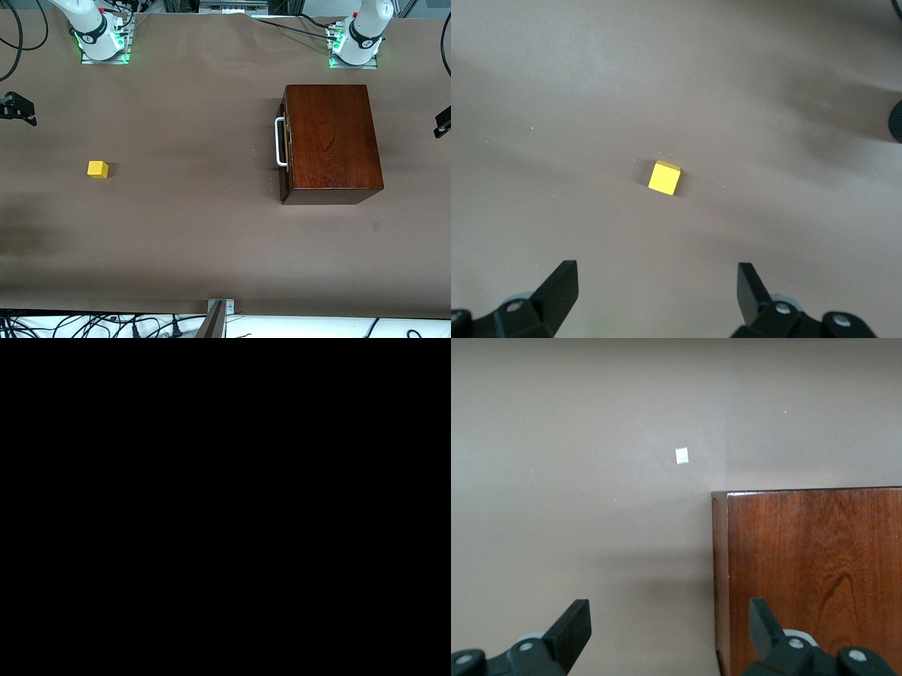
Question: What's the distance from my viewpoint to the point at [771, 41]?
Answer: about 51.4 cm

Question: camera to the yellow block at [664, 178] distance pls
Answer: about 51.8 cm

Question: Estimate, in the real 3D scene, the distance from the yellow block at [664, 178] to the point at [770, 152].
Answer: about 22.1 cm

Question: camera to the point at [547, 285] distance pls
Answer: about 12.1 cm

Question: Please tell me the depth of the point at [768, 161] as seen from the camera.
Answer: about 55.4 cm

